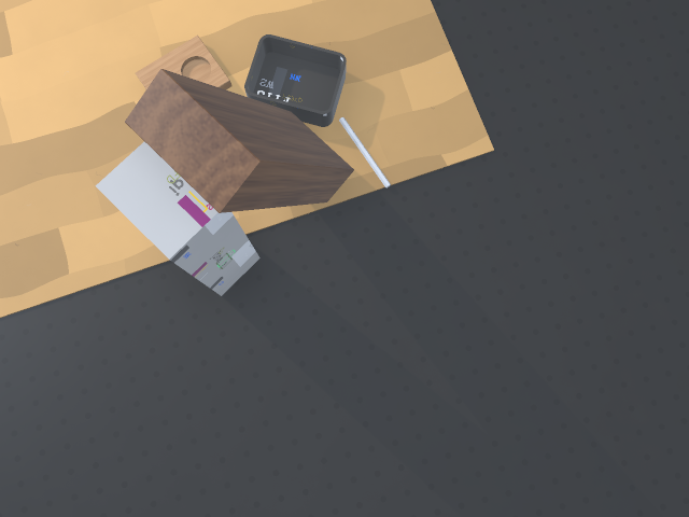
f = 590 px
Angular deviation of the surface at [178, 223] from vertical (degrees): 90
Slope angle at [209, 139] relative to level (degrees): 25
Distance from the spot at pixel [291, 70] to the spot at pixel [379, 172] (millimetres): 123
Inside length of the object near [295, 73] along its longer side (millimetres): 71
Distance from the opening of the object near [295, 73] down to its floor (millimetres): 23
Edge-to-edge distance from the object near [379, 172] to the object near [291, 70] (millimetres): 5
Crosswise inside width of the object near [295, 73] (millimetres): 53
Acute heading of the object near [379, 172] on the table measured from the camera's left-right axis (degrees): 57
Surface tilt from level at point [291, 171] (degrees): 90
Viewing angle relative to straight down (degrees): 11
